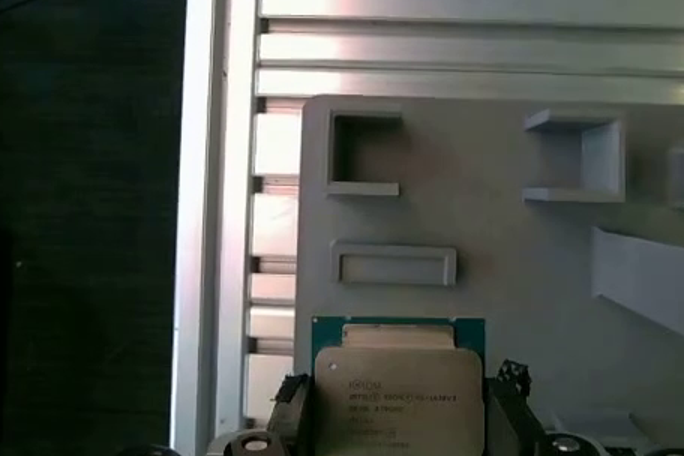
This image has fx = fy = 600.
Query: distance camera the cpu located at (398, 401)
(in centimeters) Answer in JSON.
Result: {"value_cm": 15.0}
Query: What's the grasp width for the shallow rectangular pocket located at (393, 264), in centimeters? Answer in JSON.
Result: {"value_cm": 1.8}
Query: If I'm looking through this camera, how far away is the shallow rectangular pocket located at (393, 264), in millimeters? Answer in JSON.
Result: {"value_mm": 275}
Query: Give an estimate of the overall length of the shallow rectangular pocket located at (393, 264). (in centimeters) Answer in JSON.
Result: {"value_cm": 5.8}
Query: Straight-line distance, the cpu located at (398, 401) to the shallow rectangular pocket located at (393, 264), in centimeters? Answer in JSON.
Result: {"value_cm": 12.6}
